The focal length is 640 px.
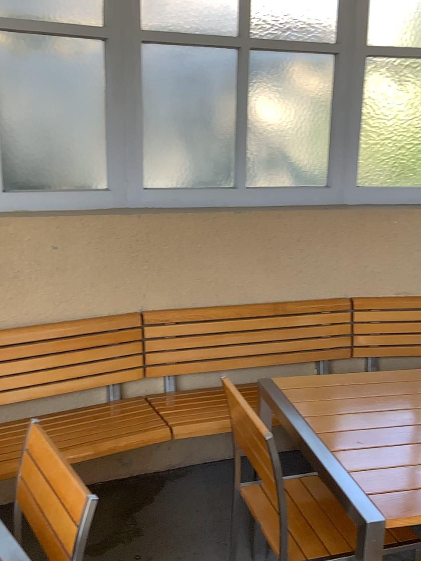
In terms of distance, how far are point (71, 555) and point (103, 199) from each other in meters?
1.71

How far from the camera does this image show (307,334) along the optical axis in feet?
10.4

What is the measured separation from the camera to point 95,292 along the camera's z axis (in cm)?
285

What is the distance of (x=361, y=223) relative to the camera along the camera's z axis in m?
3.18

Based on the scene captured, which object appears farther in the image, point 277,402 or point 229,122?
point 229,122

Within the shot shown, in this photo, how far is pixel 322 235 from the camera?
315 centimetres

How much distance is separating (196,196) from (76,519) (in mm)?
1810

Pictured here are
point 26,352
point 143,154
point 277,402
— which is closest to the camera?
point 277,402

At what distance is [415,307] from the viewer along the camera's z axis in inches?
129

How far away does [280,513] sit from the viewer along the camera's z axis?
1.98m

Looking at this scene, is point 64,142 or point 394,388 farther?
point 64,142

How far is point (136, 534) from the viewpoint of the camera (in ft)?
8.62

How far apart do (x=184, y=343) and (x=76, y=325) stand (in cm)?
51

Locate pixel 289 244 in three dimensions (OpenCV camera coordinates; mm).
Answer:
(388, -177, 3119)

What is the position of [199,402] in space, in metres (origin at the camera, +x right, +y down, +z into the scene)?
(-0.05, 0.55, 2.90)

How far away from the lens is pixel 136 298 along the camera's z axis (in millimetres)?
2938

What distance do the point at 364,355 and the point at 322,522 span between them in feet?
4.49

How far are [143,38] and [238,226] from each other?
95 cm

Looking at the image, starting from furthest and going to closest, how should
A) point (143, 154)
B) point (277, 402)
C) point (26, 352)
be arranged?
point (143, 154) > point (26, 352) > point (277, 402)

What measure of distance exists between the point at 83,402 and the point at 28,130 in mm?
1211

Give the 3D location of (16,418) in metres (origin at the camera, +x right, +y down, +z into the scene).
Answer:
(-0.82, 0.58, 2.73)

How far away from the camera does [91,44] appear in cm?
278

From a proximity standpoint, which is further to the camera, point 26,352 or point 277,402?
point 26,352
